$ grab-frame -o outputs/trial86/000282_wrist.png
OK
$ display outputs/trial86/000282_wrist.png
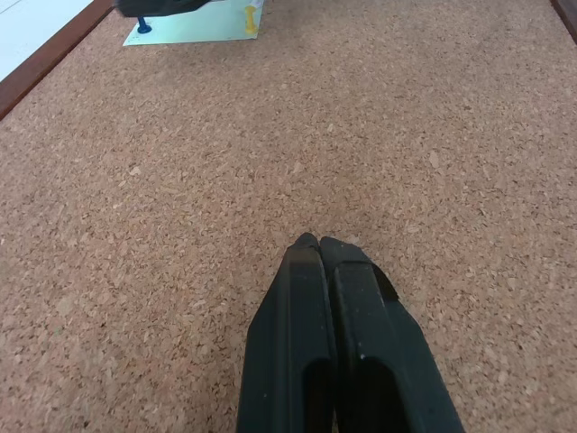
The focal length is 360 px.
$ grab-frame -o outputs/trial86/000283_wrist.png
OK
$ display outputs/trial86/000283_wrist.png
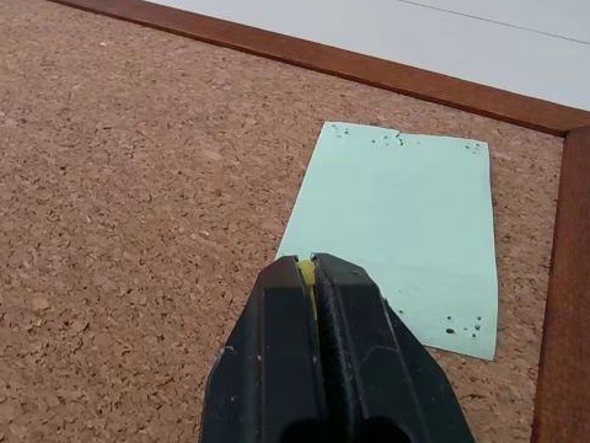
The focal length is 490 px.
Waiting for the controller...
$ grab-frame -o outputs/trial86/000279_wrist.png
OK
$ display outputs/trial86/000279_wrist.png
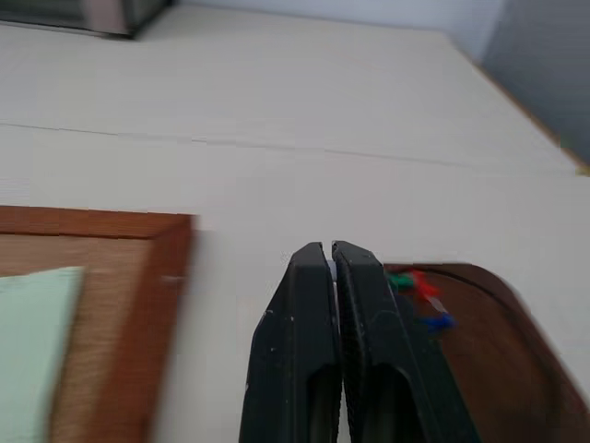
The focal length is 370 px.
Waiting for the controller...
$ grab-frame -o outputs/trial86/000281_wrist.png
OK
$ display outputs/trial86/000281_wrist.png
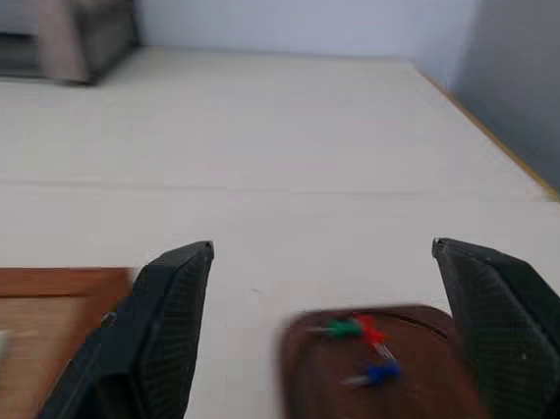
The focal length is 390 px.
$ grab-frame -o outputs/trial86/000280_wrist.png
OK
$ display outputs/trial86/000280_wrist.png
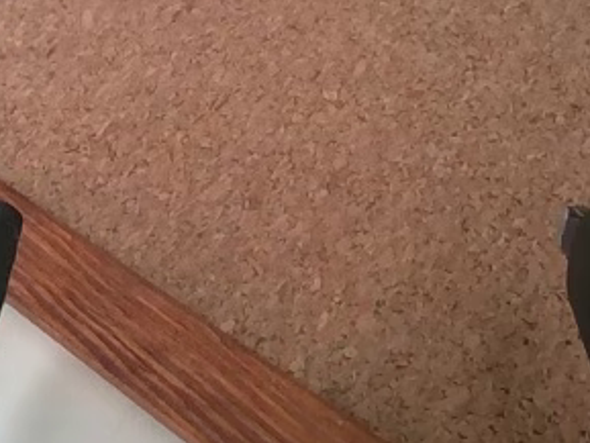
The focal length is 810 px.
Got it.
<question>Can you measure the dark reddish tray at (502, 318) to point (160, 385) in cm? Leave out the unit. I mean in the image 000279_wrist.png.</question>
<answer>15.0</answer>
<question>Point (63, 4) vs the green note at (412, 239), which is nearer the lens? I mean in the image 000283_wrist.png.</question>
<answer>green note at (412, 239)</answer>
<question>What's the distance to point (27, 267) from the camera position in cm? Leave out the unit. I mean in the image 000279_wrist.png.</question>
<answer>15.9</answer>
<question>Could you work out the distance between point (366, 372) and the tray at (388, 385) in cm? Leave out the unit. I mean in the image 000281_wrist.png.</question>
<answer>1.1</answer>
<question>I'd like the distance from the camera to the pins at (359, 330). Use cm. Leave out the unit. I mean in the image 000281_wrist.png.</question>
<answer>19.4</answer>
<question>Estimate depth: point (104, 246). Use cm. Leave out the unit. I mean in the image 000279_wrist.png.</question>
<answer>17.2</answer>
